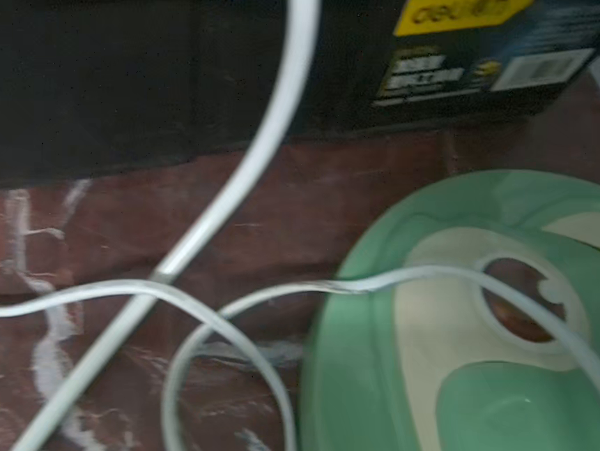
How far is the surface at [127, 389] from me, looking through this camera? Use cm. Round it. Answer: The surface at [127, 389] sits about 17 cm away.
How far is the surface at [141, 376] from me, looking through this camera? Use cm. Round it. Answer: The surface at [141, 376] sits about 18 cm away.
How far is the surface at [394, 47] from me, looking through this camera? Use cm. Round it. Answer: The surface at [394, 47] sits about 20 cm away.
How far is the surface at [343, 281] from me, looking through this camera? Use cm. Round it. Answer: The surface at [343, 281] sits about 19 cm away.
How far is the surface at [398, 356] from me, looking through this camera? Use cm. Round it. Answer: The surface at [398, 356] sits about 18 cm away.
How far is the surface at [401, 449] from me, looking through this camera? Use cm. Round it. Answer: The surface at [401, 449] sits about 16 cm away.
